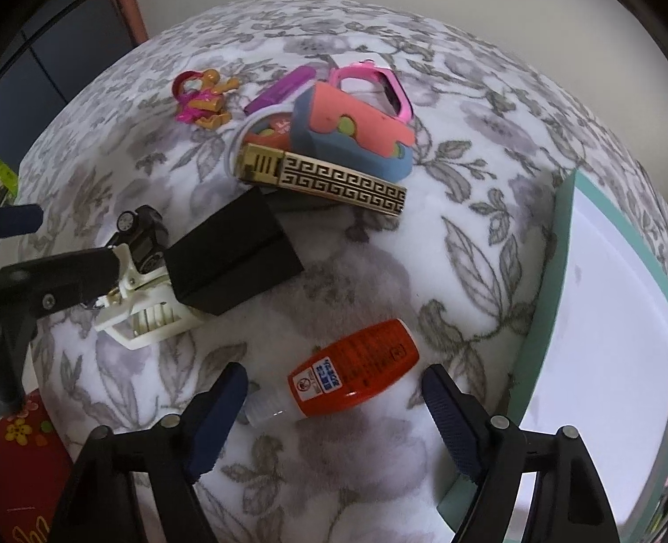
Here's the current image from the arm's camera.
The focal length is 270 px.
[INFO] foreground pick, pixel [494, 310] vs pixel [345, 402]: Pixel [345, 402]
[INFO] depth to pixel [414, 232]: 13.9cm
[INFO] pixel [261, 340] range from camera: 12.0cm
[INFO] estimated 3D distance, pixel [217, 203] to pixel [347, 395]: 12.6cm
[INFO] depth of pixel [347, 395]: 9.4cm
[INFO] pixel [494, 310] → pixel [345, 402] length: 9.0cm
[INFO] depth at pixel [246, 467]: 9.6cm
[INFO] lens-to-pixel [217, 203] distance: 14.8cm
